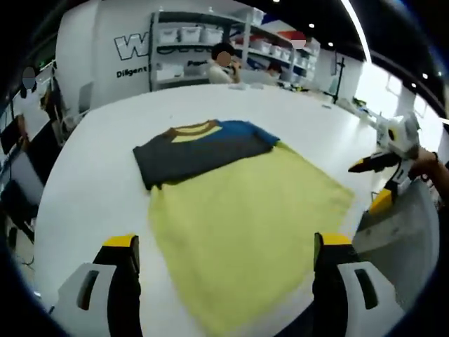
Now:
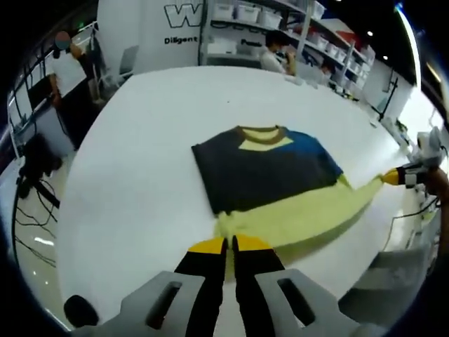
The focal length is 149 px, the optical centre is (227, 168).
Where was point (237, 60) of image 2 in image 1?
[186, 82]
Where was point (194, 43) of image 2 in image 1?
[144, 72]
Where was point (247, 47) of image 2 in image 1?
[194, 67]
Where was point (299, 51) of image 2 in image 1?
[244, 60]
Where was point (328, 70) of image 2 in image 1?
[275, 71]
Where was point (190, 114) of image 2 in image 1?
[134, 128]
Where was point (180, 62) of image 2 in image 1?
[133, 93]
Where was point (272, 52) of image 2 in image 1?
[214, 66]
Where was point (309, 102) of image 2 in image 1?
[249, 99]
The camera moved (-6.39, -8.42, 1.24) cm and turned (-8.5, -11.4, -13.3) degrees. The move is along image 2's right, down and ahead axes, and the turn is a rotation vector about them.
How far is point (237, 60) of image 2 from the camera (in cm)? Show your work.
Match in image 1: (186, 82)
Lens distortion: too large to triangulate
Depth by eye ~ 196.4 cm
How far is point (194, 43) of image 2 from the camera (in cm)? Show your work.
Match in image 1: (144, 72)
Lens distortion: too large to triangulate
Depth by eye ~ 171.2 cm
